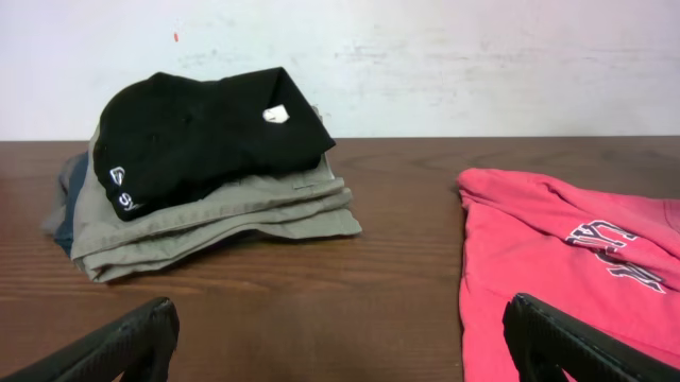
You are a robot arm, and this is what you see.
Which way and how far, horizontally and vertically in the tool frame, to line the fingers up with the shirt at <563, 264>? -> Right 225 mm and down 148 mm
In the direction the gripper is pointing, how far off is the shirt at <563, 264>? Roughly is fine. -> About 210 mm
